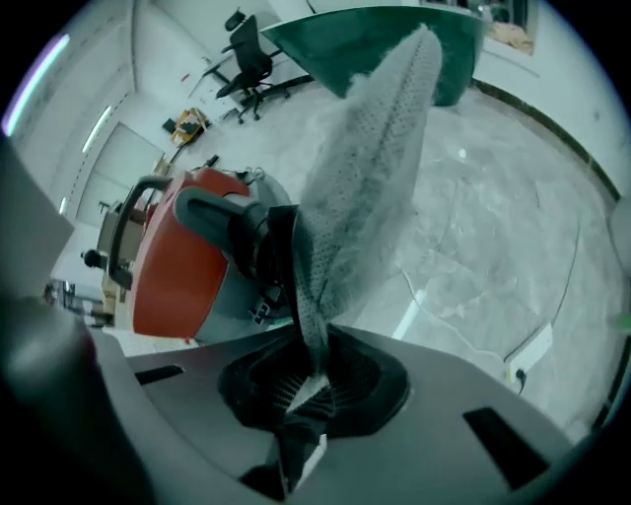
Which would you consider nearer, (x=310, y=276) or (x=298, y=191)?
(x=310, y=276)

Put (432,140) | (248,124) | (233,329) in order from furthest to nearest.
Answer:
(248,124) → (432,140) → (233,329)

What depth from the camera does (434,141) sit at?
0.450m

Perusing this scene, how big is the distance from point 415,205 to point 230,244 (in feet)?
1.755

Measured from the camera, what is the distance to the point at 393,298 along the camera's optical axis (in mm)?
391

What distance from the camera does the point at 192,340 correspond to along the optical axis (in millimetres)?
113

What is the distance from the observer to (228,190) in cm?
13.3

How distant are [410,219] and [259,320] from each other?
493 mm

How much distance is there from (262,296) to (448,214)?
56.2cm

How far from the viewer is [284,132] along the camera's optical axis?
2.778 ft

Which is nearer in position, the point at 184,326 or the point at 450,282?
the point at 184,326

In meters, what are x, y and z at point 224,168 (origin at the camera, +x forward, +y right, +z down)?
(1.044, -0.780, -0.719)

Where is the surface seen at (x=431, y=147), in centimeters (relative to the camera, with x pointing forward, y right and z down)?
(45.1, 47.6, -44.0)

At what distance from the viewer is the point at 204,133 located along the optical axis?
222.1cm

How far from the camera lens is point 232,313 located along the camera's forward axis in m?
0.126

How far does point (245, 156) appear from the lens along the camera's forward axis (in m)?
0.952

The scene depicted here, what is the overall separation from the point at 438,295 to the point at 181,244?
1.726 feet

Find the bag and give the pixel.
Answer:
(371, 167)
